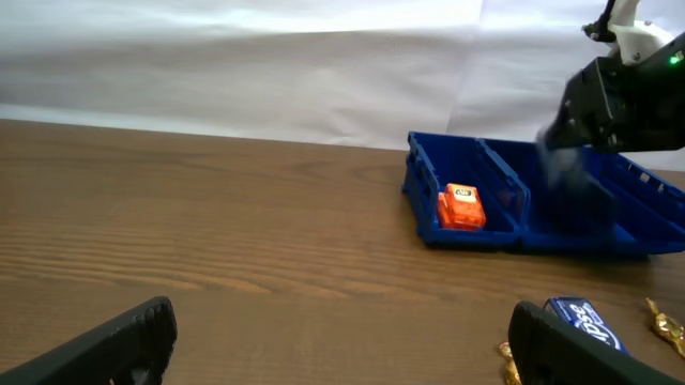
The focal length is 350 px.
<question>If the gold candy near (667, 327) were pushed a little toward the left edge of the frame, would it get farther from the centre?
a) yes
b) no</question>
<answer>b</answer>
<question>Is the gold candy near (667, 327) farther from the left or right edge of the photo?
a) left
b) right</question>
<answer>a</answer>
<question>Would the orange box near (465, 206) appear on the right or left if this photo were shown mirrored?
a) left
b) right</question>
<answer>a</answer>
